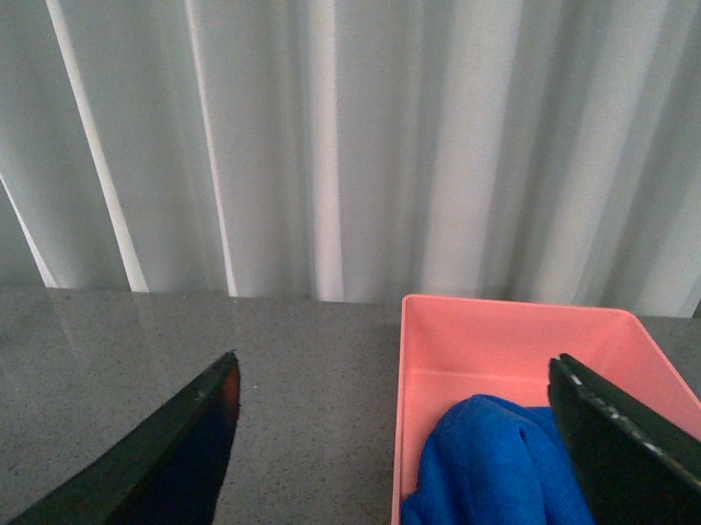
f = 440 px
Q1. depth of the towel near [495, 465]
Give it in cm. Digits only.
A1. 31

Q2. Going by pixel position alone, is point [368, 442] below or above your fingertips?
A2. below

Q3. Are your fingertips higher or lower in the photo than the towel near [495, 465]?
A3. higher

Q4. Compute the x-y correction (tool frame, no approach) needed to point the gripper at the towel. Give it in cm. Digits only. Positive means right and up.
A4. [+9, -21]

